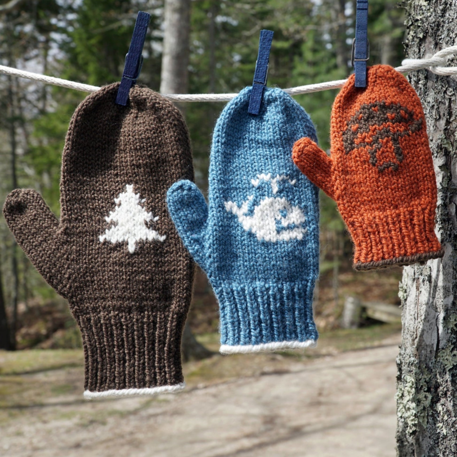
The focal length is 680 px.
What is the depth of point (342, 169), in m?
0.559
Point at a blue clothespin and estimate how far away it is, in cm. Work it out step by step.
Location: (134, 58)
Endpoints: (121, 104), (145, 13)
Size in pixels = sqrt((145 - 121)^2 + (104 - 13)^2) = 94 px
True size: about 8.3 cm
Depth = focal length * true size / size in pixels = 680 * 8.3 / 94 = 60.0 cm
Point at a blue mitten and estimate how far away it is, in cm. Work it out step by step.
Location: (256, 226)
Endpoints: (249, 87), (262, 348)
Size in pixels = sqrt((262 - 249)^2 + (348 - 87)^2) = 261 px
True size: about 22.3 cm
Depth = focal length * true size / size in pixels = 680 * 22.3 / 261 = 58.1 cm
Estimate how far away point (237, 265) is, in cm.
57.9
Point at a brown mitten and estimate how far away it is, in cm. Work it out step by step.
Location: (117, 241)
Endpoints: (108, 85), (126, 394)
Size in pixels = sqrt((126 - 108)^2 + (394 - 85)^2) = 310 px
True size: about 27.1 cm
Depth = focal length * true size / size in pixels = 680 * 27.1 / 310 = 59.4 cm
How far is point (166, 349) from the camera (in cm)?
59.2
